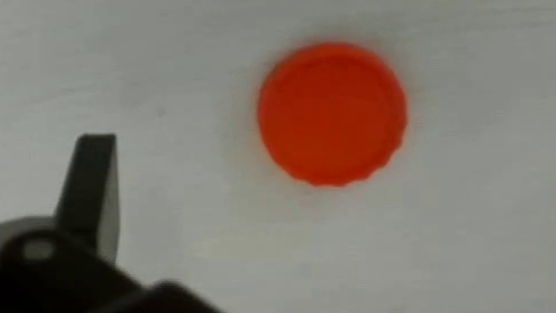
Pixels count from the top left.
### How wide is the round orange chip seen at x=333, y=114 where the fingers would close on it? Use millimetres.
33 millimetres

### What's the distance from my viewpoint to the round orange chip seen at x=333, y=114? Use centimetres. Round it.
18 centimetres

